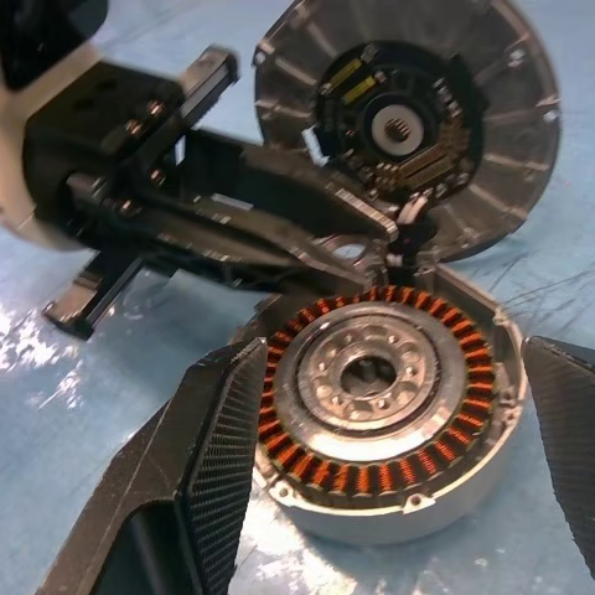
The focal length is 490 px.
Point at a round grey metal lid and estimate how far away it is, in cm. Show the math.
Position in the image: (470, 143)
Edges: (262, 130), (559, 130)
Apparent size = 559 - 262 = 297 px
Actual size ~ 9.1 cm
Depth = focal length * actual size / apparent size = 490 * 9.1 / 297 = 15.0 cm
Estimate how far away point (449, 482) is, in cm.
13.1
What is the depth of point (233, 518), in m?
0.078
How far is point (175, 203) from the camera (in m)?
0.137
